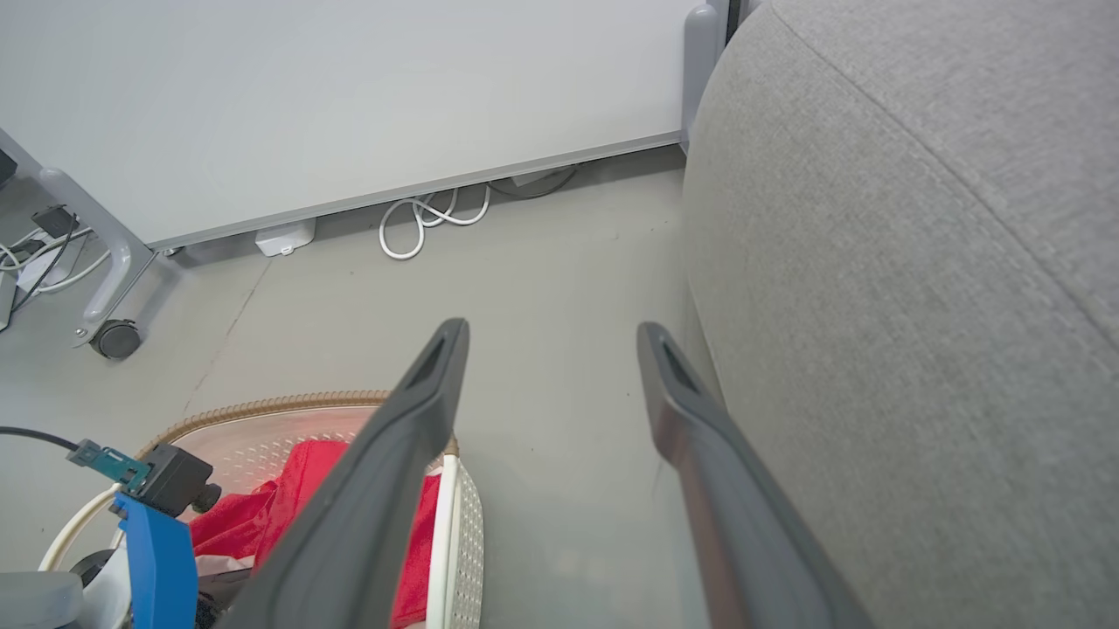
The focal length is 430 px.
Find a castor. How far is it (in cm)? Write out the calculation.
Pixel: (114, 340)
Endpoints: (100, 355), (134, 322)
Apparent size = √((134 - 100)² + (355 - 322)²) = 47 px
Real size ≈ 6.7 cm
Distance from the camera = focal length · real size / apparent size = 430 · 6.7 / 47 = 61.3 cm
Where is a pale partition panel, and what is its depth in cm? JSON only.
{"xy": [350, 105], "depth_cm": 57.1}
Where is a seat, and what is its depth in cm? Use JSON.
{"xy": [918, 263], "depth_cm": 13.6}
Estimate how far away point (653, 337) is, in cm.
9.7
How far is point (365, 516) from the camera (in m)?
0.062
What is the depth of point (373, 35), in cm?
51.0
